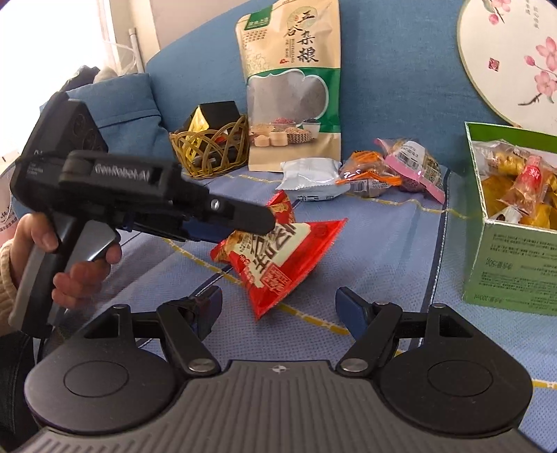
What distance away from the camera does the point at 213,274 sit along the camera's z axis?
21.1cm

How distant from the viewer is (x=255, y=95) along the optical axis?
341mm

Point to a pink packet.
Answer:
(413, 167)

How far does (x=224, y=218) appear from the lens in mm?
146

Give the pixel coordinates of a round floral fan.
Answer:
(515, 55)

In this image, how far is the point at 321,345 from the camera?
140mm

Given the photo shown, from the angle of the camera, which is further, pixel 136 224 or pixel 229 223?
pixel 136 224

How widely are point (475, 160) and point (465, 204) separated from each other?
7.7 centimetres

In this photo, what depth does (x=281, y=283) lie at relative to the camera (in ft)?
0.469

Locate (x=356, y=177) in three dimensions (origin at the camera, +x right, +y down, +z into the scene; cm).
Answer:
(7.6, -5.1, 25.2)

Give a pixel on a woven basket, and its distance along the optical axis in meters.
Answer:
[212, 152], 0.386 meters

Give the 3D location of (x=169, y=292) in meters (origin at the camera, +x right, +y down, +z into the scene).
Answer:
(-0.094, 0.054, 0.199)

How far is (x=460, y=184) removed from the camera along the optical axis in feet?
0.824

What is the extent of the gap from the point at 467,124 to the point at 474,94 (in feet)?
0.187

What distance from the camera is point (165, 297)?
0.194 metres

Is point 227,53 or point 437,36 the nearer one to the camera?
point 437,36

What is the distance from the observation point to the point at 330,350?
136 mm

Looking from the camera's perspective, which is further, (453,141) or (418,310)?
(453,141)

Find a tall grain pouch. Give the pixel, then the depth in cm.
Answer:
(292, 86), 31.1 cm

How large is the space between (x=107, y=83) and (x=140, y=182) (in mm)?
608

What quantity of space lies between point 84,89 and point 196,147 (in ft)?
1.303
